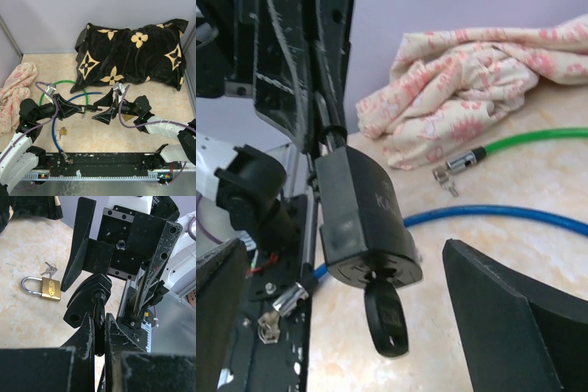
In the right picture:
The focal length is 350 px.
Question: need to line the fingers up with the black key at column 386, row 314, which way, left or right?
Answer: Right

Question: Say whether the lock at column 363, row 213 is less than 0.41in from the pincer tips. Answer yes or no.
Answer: No

